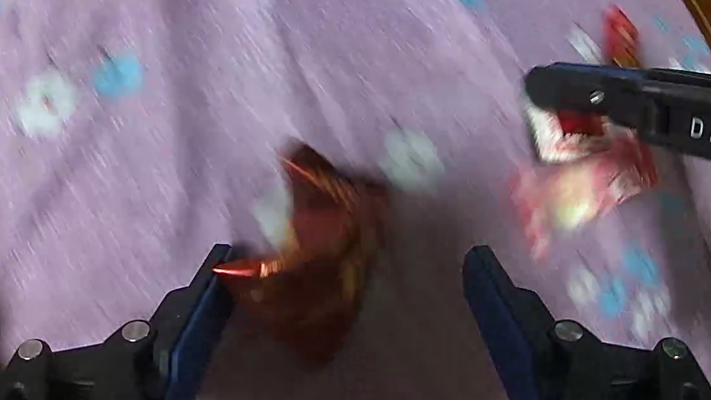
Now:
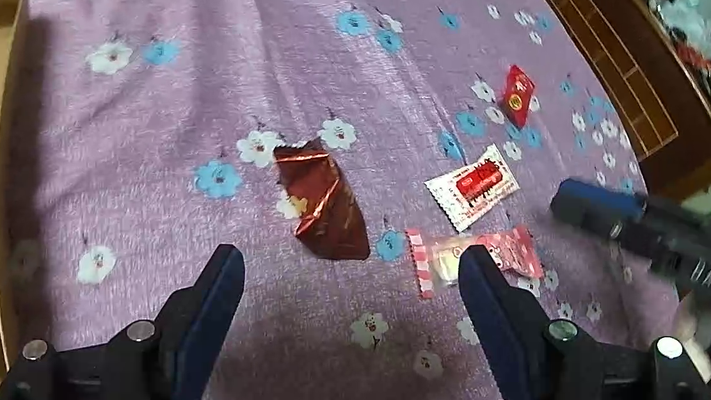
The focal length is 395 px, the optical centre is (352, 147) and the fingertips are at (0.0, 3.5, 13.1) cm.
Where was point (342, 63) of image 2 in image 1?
[406, 38]
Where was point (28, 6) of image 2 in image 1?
out of view
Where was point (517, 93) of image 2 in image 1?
[622, 44]
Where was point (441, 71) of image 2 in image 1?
[534, 26]
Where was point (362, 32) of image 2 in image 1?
out of view
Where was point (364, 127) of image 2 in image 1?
[449, 141]
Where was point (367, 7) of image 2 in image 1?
out of view
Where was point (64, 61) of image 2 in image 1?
out of view
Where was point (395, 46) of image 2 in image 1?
out of view
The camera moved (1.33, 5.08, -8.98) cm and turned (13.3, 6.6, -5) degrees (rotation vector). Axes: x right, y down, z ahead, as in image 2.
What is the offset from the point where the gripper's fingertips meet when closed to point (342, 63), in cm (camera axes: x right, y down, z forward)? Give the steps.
Same point in image 1: (406, 38)
Lens distortion: small
Without the rotation = (406, 38) rotated by (-13.3, -6.6, 5) degrees = (364, 136)
Parallax in y = 136 − 63 = 73 px
Pixels from centre = 136 − 147 = -11 px
Depth = (focal length × move down − pixels from centre × move ahead) / parallax = (395 × 5.08 − (-11) × (-8.98)) / 73 = (2006.6 − 98.78) / 73 = 1907.82 / 73 = 26.1 cm
Right of the camera = (x − centre x) × depth / focal length = (342 − 352) × 26.1 / 395 = -0.7 cm
Down from the camera = (y − centre y) × depth / focal length = (63 − 147) × 26.1 / 395 = -5.6 cm
Offset = (right, down, depth) − fingertips = (-0.7, -5.6, 26.1) − (0.0, 3.5, 13.1) = (-0.7, -9.1, 13.0) cm
Between the fingers? no
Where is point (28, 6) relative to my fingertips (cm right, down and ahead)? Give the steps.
Same point in image 1: out of view, so can't triangulate
Depth ≈ 16.1 cm
Right of the camera ≈ -19.0 cm
Down from the camera ≈ -8.2 cm
Offset = (right, down, depth) − fingertips = (-19.0, -8.2, 16.1) − (0.0, 3.5, 13.1) = (-19.0, -11.7, 3.0) cm
Between the fingers? no
